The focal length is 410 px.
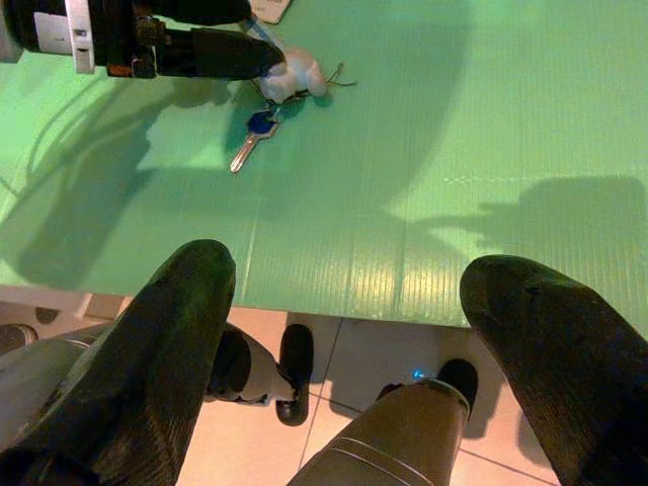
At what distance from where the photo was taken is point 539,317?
0.238ft

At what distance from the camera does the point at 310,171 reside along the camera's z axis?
0.261 meters

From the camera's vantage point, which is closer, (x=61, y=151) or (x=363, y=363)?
(x=61, y=151)

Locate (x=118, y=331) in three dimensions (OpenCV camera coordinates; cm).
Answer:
(-3.3, 1.4, 6.5)

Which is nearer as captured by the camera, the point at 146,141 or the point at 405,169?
the point at 405,169

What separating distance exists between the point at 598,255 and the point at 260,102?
0.745ft

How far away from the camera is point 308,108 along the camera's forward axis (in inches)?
10.83

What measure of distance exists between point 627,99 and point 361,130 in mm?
146

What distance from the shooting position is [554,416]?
71 mm

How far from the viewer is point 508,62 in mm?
245

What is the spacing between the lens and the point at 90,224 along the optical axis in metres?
0.288

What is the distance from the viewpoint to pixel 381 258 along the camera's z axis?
0.232 meters

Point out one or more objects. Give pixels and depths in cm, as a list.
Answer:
- blue-headed key (253, 134): 27.8 cm

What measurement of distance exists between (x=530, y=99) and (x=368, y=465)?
0.226m

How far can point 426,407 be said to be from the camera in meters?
0.293

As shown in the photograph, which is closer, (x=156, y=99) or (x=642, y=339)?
(x=642, y=339)

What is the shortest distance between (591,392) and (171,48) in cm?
24.3

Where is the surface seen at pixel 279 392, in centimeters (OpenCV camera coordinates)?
(-7.0, 24.5, 66.0)
